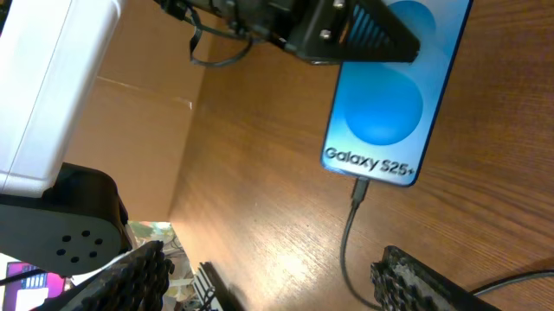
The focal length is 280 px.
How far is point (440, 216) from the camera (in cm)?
26.5
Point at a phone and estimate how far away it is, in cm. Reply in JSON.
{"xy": [389, 93], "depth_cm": 20.5}
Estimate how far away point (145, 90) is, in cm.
82.6
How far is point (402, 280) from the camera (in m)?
0.078
